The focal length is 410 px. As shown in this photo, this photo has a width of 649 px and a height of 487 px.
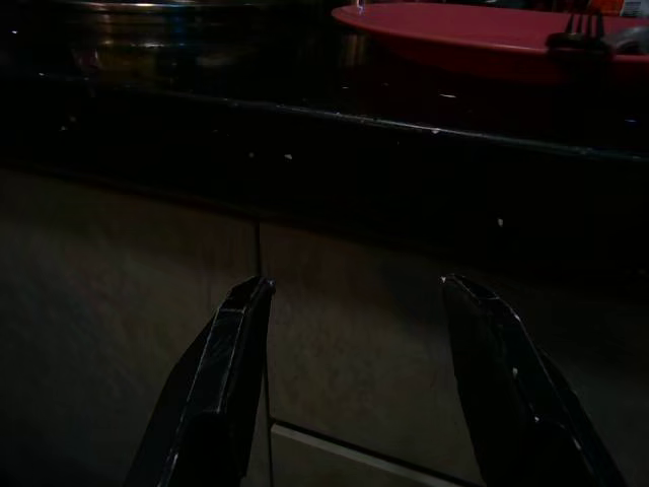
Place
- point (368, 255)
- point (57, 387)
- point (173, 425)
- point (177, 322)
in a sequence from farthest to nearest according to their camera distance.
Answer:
point (57, 387) > point (177, 322) > point (368, 255) > point (173, 425)

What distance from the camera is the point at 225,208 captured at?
0.692 ft

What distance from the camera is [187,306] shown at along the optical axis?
0.861 ft

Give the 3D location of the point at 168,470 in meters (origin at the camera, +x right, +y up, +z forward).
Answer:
(-0.023, -0.034, 0.058)

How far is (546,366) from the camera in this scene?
0.240 feet

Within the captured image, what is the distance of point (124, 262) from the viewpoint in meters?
0.26

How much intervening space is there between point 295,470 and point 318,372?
0.12 metres

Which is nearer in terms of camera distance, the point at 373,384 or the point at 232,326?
the point at 232,326

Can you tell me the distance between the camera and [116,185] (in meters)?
0.22

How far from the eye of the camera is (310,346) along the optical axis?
0.24 meters

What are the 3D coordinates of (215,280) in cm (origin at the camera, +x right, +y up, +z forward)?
(-6.8, -2.6, 24.2)

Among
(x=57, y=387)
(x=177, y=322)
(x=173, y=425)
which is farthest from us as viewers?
(x=57, y=387)

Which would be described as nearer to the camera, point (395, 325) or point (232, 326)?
point (232, 326)

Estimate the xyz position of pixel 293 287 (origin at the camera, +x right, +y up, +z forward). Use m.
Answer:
(-0.020, -0.028, 0.224)

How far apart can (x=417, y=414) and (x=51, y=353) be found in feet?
1.02

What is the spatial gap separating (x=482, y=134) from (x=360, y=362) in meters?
0.15

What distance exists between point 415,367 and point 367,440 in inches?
3.30

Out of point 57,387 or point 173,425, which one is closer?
point 173,425

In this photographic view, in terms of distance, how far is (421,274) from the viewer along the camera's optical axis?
19.4cm

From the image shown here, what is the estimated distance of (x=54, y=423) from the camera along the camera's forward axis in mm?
423

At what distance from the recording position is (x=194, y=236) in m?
0.23

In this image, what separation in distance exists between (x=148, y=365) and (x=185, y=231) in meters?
0.14

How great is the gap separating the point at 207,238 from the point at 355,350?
10.5 cm
